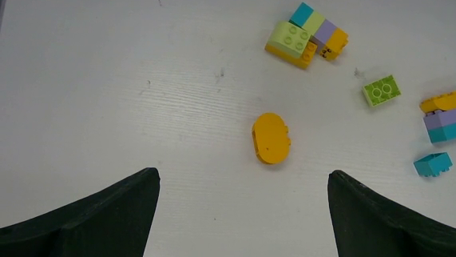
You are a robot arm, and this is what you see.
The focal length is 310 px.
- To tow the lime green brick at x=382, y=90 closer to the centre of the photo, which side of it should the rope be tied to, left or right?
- Left.
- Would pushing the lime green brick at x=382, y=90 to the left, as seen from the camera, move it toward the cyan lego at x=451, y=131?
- No.
